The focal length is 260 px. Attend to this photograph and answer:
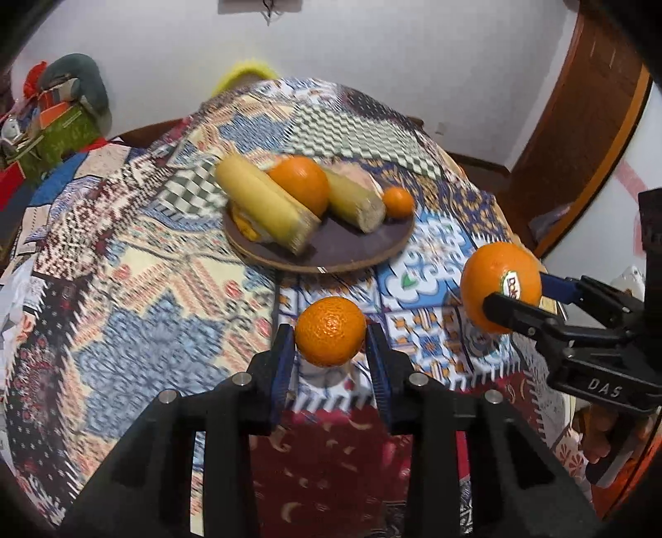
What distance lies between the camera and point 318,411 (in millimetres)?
140

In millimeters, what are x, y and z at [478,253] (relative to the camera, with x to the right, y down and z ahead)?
(100, -9, 153)

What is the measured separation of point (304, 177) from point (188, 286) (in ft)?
0.421

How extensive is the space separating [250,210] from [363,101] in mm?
487

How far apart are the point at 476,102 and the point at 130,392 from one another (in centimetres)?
202.7

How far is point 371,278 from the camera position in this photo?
0.698 ft

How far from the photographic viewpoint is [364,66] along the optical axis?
3.481 ft

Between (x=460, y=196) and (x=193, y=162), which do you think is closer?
(x=193, y=162)

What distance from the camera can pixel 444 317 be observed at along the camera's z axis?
0.637ft

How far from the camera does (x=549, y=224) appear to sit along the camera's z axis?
115.5 centimetres

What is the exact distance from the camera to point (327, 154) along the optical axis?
0.349m

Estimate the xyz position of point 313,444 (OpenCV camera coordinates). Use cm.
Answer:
(-1.1, 10.5, 12.4)

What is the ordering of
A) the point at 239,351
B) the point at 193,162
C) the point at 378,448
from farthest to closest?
the point at 193,162
the point at 239,351
the point at 378,448

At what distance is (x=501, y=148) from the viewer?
1.622 meters

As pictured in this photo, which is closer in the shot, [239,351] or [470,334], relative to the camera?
[239,351]

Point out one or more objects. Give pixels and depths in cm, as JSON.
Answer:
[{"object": "patchwork cloth", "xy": [137, 315], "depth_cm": 15.4}, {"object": "small mandarin", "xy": [330, 331], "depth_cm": 10.8}]

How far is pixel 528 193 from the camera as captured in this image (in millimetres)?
1540

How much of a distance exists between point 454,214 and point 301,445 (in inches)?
12.33
